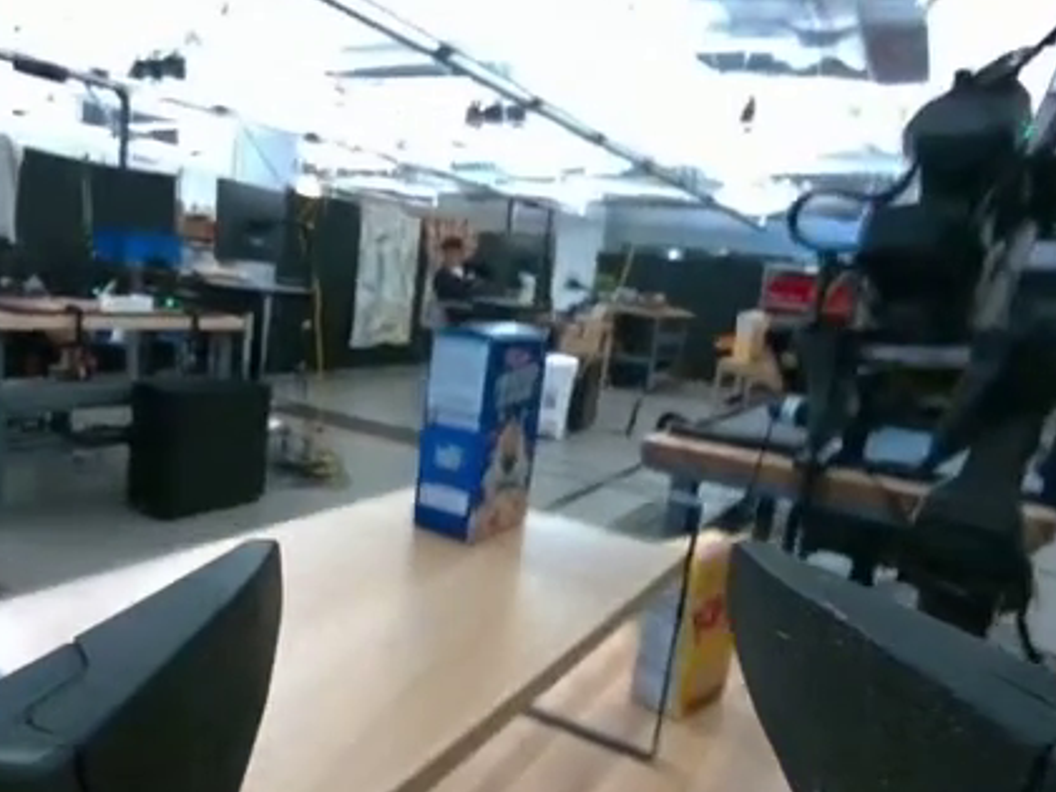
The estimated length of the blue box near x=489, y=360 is 0.127 m.
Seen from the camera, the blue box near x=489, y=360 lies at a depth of 0.455 m.
